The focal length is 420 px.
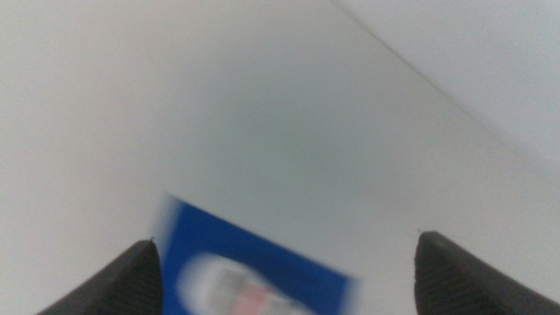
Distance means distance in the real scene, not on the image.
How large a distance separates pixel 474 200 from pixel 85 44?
47.9cm

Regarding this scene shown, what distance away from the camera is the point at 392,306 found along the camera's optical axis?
0.464 metres

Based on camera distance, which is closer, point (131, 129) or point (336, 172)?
point (131, 129)

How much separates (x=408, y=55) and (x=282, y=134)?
184 millimetres

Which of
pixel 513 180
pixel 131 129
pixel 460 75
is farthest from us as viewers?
pixel 513 180

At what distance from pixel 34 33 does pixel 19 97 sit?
0.178 ft

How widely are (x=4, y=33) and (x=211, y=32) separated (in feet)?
0.567

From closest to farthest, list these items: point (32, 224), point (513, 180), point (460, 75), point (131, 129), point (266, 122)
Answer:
point (32, 224)
point (131, 129)
point (266, 122)
point (460, 75)
point (513, 180)

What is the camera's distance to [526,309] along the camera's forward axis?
7.7 cm

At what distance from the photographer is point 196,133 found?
39.2 centimetres

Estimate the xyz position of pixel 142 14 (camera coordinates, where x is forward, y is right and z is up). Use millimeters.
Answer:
(379, -124, 130)

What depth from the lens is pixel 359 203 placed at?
1.531 feet

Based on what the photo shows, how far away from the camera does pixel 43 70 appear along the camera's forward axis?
340 millimetres

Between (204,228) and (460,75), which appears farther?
(460,75)

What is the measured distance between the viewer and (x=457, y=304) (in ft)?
0.315

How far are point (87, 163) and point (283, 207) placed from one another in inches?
7.32

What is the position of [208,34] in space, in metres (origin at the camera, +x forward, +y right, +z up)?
(0.408, -0.070, 0.120)

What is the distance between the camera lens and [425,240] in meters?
0.112

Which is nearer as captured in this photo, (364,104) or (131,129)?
(131,129)

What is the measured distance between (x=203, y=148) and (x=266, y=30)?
0.473ft

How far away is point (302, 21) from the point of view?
45.6 cm

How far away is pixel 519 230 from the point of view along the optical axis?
56.4cm

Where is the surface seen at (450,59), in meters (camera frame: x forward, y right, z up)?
(0.461, 0.187, 0.107)
